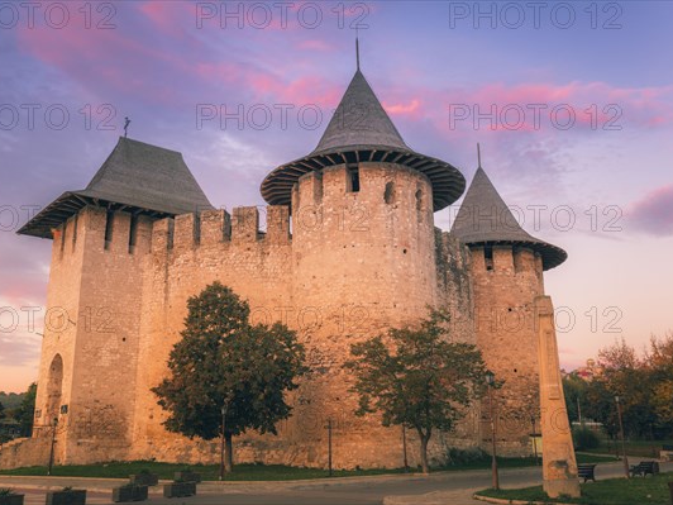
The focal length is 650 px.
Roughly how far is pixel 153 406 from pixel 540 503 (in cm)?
2169

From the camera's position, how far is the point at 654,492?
14170mm

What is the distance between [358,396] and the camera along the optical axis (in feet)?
83.0

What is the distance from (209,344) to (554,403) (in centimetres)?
1374

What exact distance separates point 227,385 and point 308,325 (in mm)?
5469

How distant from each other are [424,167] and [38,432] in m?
21.2

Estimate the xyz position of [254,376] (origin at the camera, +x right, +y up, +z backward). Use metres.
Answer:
(-2.87, -4.36, -22.83)

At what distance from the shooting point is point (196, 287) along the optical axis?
30.6m

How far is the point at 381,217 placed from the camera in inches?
1068

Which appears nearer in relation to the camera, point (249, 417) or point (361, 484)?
point (361, 484)

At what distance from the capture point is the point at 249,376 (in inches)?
894

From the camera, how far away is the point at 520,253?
35073 millimetres

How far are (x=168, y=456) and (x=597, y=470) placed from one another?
58.5 feet

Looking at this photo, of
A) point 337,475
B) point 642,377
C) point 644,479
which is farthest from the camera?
point 642,377

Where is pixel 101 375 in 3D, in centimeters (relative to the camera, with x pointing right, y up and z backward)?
(-1094, -572, -3009)

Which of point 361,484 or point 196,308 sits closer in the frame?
point 361,484

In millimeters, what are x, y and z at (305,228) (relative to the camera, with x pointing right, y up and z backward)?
(-1341, 1039, -28131)

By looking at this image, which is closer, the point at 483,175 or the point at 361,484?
the point at 361,484

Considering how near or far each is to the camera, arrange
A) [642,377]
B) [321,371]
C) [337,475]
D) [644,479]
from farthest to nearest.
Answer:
[642,377], [321,371], [337,475], [644,479]

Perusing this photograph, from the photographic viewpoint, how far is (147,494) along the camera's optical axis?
15.7 m

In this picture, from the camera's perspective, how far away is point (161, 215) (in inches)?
1323

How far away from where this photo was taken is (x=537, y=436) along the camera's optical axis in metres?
32.1

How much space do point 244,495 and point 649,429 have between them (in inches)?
1625
